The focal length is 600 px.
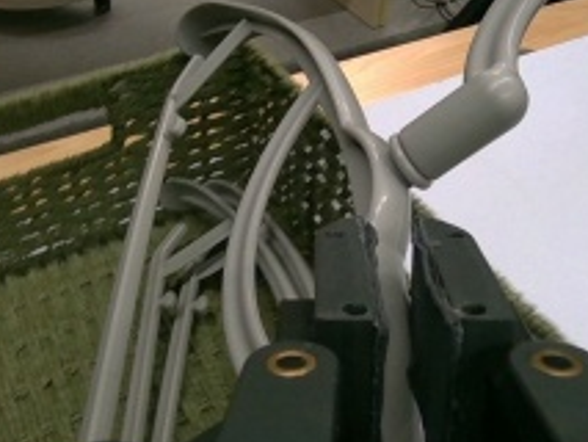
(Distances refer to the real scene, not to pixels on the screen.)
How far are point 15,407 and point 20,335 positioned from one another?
4.3 centimetres

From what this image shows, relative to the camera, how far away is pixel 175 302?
13.20 inches

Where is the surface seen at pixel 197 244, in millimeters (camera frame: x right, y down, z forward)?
(-55, 14, 352)

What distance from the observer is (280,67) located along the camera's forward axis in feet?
1.07

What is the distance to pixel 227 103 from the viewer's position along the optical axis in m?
0.37

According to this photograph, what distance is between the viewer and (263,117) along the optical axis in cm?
36.2

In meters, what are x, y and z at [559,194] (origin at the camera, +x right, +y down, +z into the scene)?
(0.200, -0.020, 0.441)

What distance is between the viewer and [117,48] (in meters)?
1.70

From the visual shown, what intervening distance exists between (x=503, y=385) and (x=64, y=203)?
33.3 centimetres

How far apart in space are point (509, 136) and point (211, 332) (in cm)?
30.2

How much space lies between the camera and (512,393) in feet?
0.23

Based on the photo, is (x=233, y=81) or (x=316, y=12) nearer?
(x=233, y=81)

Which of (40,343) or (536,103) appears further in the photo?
(536,103)

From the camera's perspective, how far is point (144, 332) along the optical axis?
12.73 inches

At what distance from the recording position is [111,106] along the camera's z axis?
33.2cm

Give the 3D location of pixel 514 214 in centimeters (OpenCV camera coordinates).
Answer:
(16.0, -0.5, 42.4)

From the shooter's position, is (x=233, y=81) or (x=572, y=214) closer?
(x=233, y=81)

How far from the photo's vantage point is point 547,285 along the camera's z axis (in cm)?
37.7

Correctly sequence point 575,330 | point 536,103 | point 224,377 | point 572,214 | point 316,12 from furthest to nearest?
point 316,12 > point 536,103 > point 572,214 > point 575,330 > point 224,377

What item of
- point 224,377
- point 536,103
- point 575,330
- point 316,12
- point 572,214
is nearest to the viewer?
point 224,377

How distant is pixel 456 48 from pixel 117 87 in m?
0.40

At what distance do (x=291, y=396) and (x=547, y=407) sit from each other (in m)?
0.03
